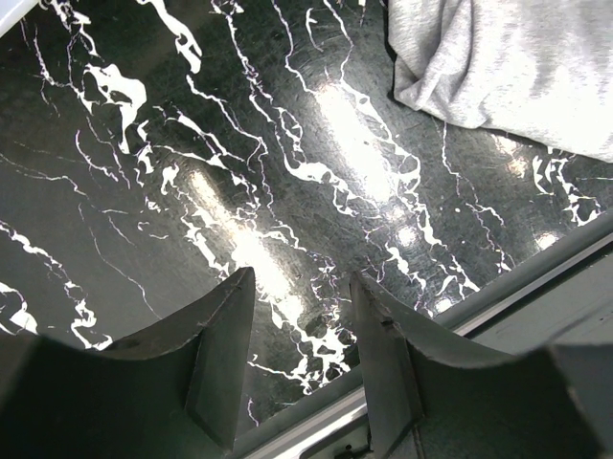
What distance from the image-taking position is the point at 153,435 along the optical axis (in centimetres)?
6.1

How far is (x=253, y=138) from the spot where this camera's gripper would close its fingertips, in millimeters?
154

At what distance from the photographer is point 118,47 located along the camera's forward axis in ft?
0.79

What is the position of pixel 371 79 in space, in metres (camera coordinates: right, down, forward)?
(0.046, -0.112, 0.271)

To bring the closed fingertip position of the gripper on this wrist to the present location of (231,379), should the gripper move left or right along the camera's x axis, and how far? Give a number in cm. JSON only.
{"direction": "left", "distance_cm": 2.0}

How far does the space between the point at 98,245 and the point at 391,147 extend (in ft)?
0.76

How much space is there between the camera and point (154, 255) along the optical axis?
0.28m

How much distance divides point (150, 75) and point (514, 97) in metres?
0.25

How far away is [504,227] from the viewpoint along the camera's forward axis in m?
0.32

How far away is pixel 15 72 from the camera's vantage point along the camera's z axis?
0.23m

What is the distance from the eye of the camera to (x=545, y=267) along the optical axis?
34.4cm

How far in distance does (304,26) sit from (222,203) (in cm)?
13.7

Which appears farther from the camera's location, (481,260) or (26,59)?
(481,260)

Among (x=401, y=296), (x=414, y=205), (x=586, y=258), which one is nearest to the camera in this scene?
(x=414, y=205)

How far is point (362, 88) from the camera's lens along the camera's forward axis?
272 millimetres

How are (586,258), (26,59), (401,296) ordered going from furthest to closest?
(586,258), (401,296), (26,59)

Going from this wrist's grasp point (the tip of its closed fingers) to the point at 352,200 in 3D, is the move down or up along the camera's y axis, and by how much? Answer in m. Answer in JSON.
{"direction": "up", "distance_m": 0.045}

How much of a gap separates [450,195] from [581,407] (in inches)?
11.58

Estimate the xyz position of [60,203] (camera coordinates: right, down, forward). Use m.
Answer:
(-0.175, -0.021, 0.261)

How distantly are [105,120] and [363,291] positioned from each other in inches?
8.66

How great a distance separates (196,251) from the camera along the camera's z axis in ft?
0.94

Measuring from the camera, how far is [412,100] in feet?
0.88

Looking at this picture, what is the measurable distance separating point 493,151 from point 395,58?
0.367ft

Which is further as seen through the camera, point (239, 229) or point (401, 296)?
point (401, 296)

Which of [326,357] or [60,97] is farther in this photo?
[326,357]

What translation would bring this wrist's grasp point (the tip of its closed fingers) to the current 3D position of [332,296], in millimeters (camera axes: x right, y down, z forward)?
(23, 35, 168)

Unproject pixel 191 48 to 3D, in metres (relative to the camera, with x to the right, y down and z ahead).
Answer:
(-0.078, -0.123, 0.247)
